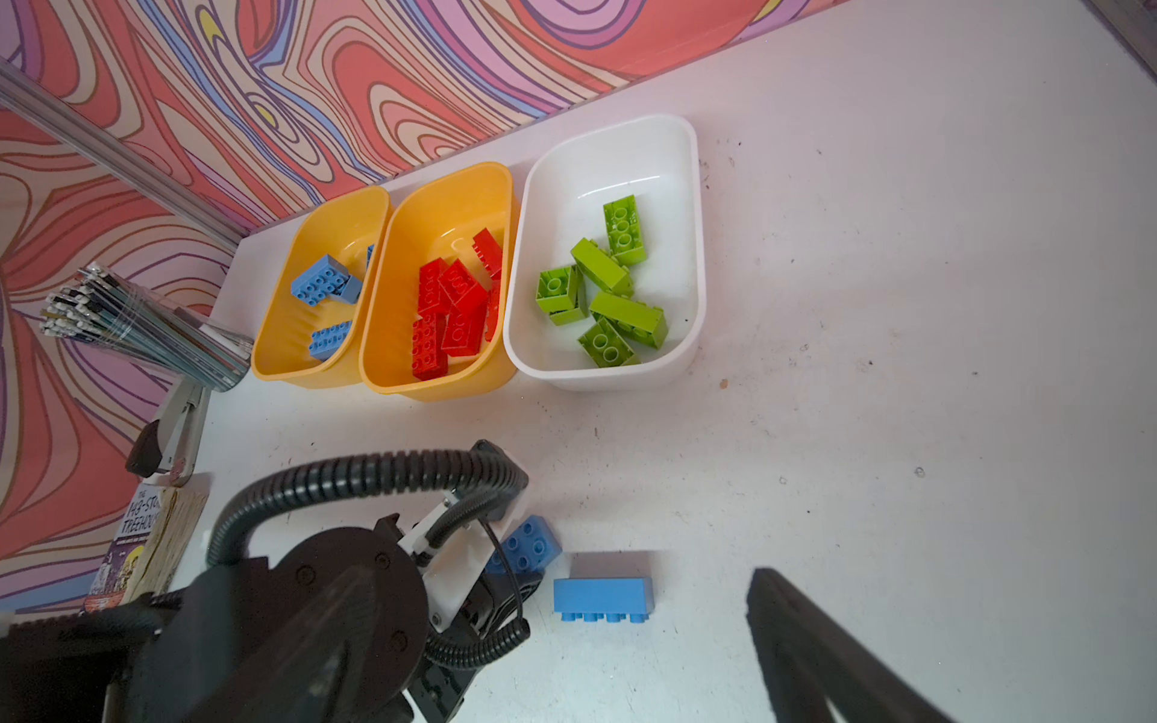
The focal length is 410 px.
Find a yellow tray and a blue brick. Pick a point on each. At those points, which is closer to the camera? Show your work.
Yellow tray: pixel (343, 227), depth ~ 57.7 cm
Blue brick: pixel (592, 598), depth ~ 27.2 cm
Comparison: 27.2 < 57.7
Answer: blue brick
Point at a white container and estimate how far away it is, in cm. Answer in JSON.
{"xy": [640, 156], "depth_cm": 41.1}
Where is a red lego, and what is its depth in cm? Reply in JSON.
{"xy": [431, 365], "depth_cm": 42.2}
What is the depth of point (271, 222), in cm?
77.9
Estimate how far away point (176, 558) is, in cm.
48.5
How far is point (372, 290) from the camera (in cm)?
45.0
